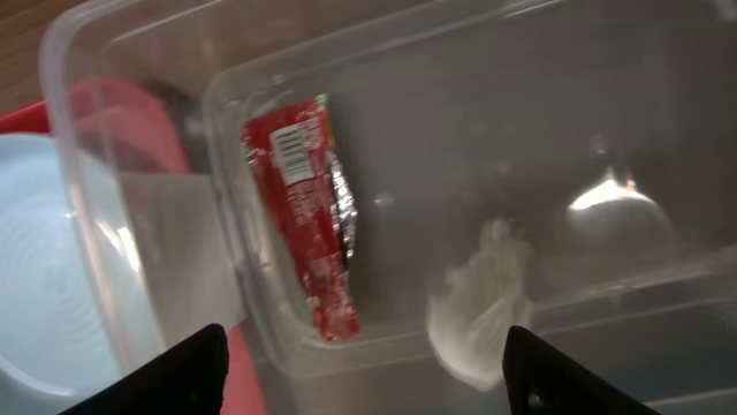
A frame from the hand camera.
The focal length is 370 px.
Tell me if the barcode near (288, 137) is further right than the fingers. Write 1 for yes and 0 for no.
0
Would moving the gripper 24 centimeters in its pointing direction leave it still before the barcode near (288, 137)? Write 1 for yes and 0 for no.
0
